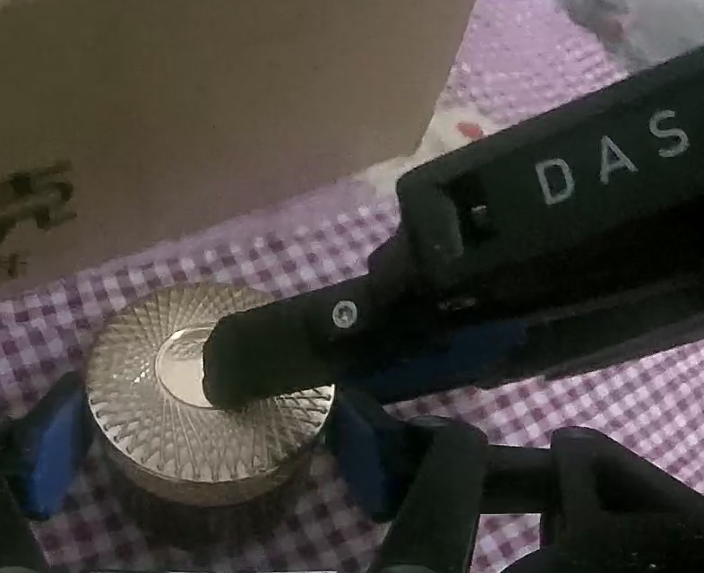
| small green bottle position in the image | Small green bottle not visible. |
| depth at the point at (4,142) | 14.4 centimeters. |
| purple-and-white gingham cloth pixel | (597,411) |
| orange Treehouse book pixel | Orange Treehouse book not visible. |
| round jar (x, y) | (210,403) |
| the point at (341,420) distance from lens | 12.8 centimeters. |
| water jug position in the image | Water jug not visible. |
